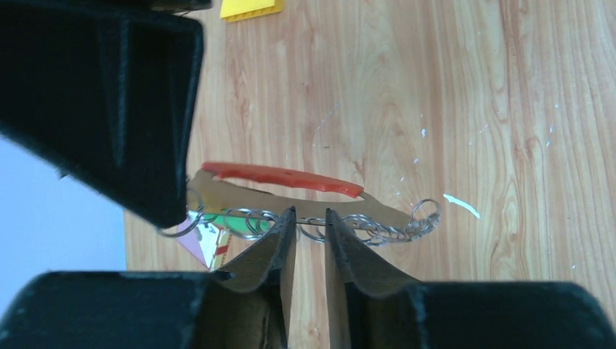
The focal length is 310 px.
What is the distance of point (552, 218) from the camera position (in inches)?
9.20

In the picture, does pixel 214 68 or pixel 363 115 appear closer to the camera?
pixel 363 115

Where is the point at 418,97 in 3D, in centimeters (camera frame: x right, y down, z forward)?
(9.6, -7.4, 28.8)

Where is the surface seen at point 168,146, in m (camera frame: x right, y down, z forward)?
(-0.053, -0.011, 0.115)

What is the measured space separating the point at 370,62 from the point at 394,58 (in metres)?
0.025

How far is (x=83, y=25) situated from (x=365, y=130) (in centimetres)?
26.2

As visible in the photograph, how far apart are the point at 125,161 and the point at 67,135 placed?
0.063ft

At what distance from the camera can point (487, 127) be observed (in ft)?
0.843

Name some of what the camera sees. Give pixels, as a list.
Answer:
- keyring [305,206]
- green tag [240,224]

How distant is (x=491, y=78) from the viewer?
255 millimetres

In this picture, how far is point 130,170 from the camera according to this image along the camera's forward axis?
0.348 feet

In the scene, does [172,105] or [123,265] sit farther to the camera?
[123,265]

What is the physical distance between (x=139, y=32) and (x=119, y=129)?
0.030 m

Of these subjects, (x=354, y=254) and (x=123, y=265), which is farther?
(x=123, y=265)

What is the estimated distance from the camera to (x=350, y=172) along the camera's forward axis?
0.327 metres

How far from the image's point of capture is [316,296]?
354mm

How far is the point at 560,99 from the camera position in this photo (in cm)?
23.0

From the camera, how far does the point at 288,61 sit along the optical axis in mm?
370
